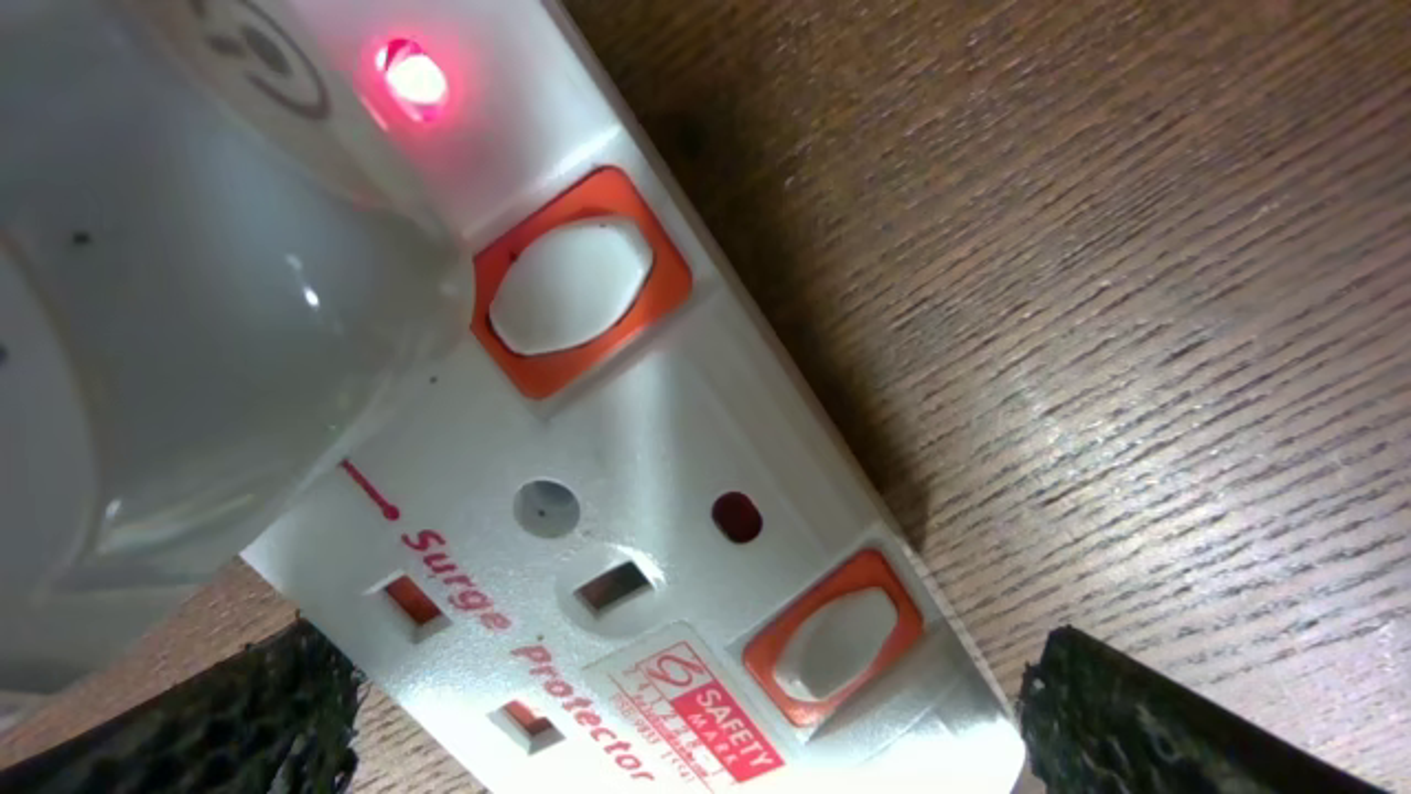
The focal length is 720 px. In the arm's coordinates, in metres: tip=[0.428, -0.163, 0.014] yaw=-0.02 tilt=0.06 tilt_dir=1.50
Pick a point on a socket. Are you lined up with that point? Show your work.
Socket: at (618, 530)
Spot straight below the gripper: (697, 657)
Error right in the image ≈ -0.008 m
Error up in the image ≈ 0.023 m
Image right, in the arm's axes = (cos(yaw), sin(yaw)) = (cos(-0.02), sin(-0.02)) = (1.000, -0.020)
Image up, in the arm's axes = (-sin(yaw), cos(yaw)) = (0.020, 1.000)
Move = error right × image right + error up × image up = -0.008 × (1.000, -0.020) + 0.023 × (0.020, 1.000) = (-0.008, 0.023) m
Target = tip + move = (0.428, -0.163) + (-0.008, 0.023) = (0.420, -0.140) m
Length of the move = √((-0.008)² + 0.023²) = 0.024 m
Lined up (within 0.02 m)? 0.024 ≥ 0.02, so no
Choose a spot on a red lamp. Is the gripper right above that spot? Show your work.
Red lamp: at (408, 80)
Spot straight below the gripper: (697, 657)
Error right in the image ≈ -0.026 m
Error up in the image ≈ 0.069 m
Image right, in the arm's axes = (cos(yaw), sin(yaw)) = (cos(-0.02), sin(-0.02)) = (1.000, -0.020)
Image up, in the arm's axes = (-sin(yaw), cos(yaw)) = (0.020, 1.000)
Move = error right × image right + error up × image up = -0.026 × (1.000, -0.020) + 0.069 × (0.020, 1.000) = (-0.025, 0.070) m
Target = tip + move = (0.428, -0.163) + (-0.025, 0.070) = (0.403, -0.093) m
Length of the move = √((-0.025)² + 0.070²) = 0.074 m
Lined up (within 0.02 m)? 0.074 ≥ 0.02, so no
